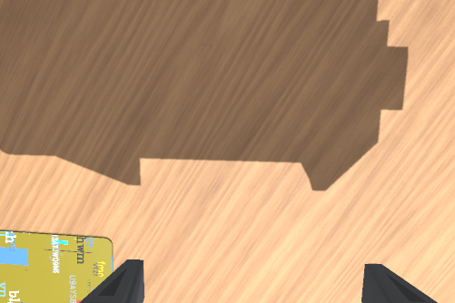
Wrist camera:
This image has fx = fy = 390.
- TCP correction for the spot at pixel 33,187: left 8 cm; up 1 cm
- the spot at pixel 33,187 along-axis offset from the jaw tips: 4 cm
